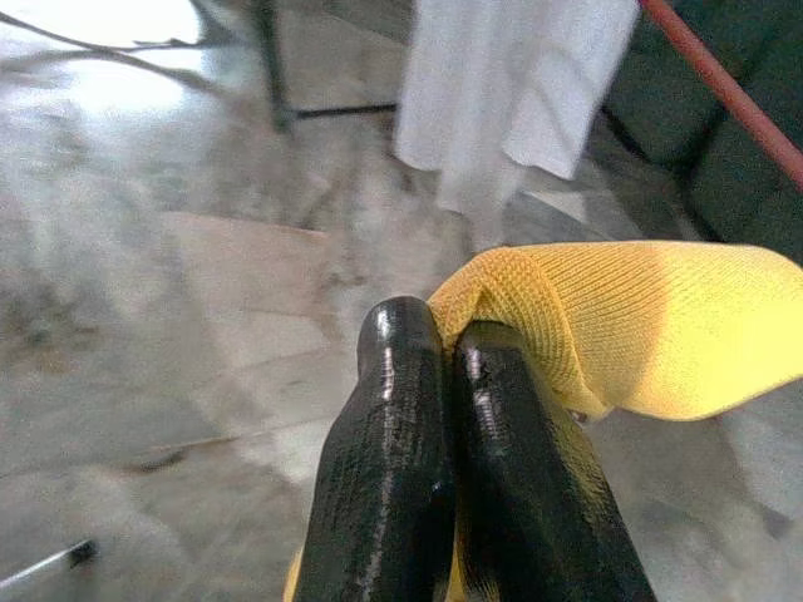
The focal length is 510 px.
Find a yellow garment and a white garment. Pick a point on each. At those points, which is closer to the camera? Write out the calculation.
Yellow garment: pixel (673, 331), depth ≈ 9.7 cm
White garment: pixel (508, 80), depth ≈ 77.9 cm
Compare the depths: 9.7 < 77.9
Closer to the camera: yellow garment
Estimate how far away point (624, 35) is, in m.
0.64
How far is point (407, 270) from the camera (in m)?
0.98
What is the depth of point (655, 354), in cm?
9.8
